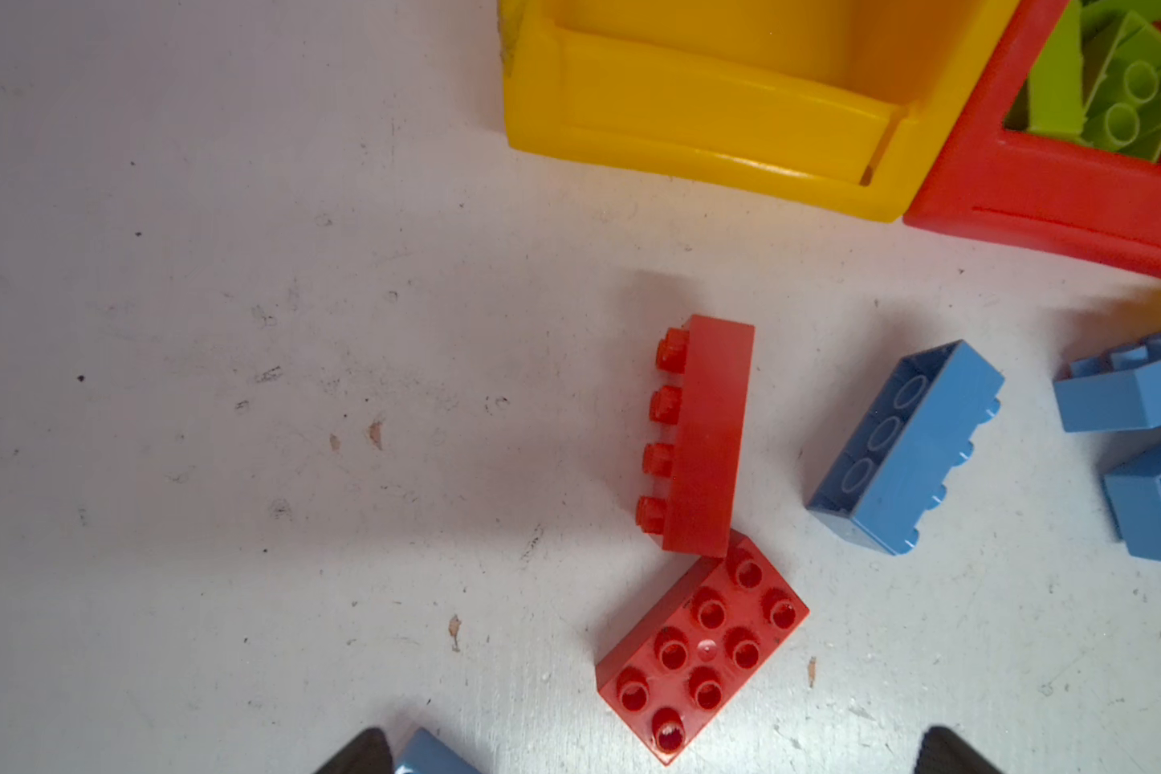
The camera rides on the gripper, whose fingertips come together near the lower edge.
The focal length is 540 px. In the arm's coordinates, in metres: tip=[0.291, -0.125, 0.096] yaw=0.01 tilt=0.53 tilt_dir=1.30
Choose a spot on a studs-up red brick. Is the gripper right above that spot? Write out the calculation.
Studs-up red brick: at (701, 646)
Spot straight below the gripper: (609, 630)
Error right in the image ≈ 0.027 m
Error up in the image ≈ -0.001 m
Image right, in the arm's axes = (cos(yaw), sin(yaw)) = (cos(0.01), sin(0.01)) = (1.000, 0.010)
Image up, in the arm's axes = (-sin(yaw), cos(yaw)) = (-0.010, 1.000)
Move = error right × image right + error up × image up = 0.027 × (1.000, 0.010) + (-0.001) × (-0.010, 1.000) = (0.027, -0.001) m
Goal = tip + move = (0.291, -0.125) + (0.027, -0.001) = (0.318, -0.126) m
Length of the move = √(0.027² + (-0.001)²) = 0.027 m
Lined up (within 0.02 m)? 0.027 ≥ 0.02, so no
